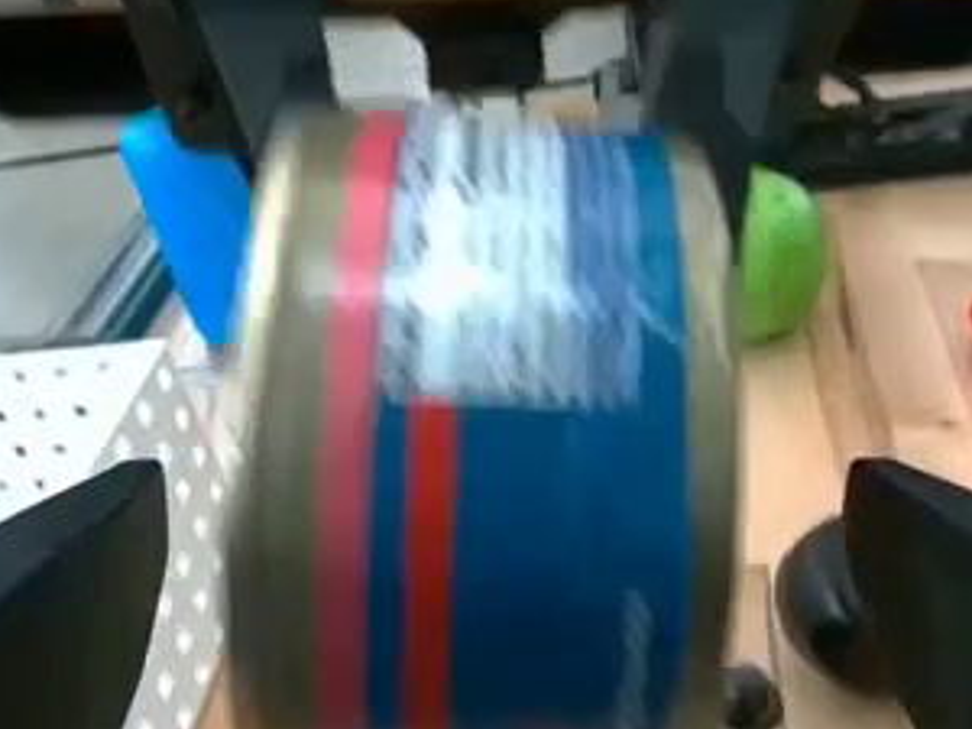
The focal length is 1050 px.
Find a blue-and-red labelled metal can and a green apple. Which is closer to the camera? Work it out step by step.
Blue-and-red labelled metal can: pixel (481, 536), depth: about 8.8 cm
Green apple: pixel (782, 218), depth: about 48.2 cm
Depths: 8.8 < 48.2
Closer: blue-and-red labelled metal can
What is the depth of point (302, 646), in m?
0.091
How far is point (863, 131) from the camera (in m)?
0.615
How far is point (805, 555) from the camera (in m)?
0.349
